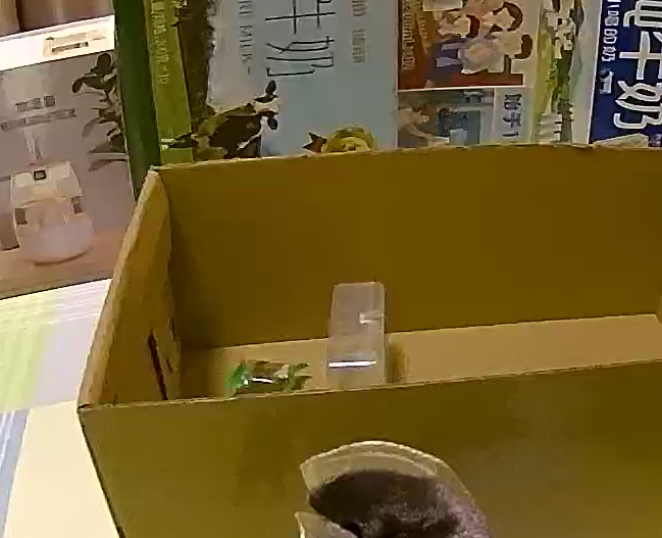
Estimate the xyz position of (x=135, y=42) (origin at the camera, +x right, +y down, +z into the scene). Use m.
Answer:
(-0.138, -0.161, 0.508)

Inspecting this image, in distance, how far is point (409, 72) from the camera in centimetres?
61.9

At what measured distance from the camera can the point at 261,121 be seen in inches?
22.26

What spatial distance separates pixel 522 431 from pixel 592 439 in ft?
0.103

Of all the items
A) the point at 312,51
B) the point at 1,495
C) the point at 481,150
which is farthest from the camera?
the point at 312,51

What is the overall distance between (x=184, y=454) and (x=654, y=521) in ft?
0.691

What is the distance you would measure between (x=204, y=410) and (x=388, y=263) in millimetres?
241

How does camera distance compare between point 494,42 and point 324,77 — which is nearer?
point 324,77

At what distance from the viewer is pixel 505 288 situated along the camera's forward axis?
0.495 metres

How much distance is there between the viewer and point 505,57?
2.047 ft

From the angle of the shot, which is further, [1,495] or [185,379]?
[185,379]

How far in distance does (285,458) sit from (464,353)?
0.787 ft

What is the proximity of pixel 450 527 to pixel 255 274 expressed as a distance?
13.75 inches

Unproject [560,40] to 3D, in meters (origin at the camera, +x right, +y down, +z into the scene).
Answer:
(0.193, -0.203, 0.621)

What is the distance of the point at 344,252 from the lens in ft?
1.542

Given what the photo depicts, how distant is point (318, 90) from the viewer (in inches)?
22.31

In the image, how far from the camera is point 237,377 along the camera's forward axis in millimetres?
464

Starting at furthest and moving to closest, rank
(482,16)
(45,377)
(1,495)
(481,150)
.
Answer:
(482,16)
(45,377)
(481,150)
(1,495)

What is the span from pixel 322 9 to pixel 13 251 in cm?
29.3

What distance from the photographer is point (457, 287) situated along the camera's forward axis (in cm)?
49.0

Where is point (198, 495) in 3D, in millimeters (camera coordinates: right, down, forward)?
(-51, 84, 275)

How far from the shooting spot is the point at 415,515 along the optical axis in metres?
0.135

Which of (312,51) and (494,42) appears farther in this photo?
(494,42)
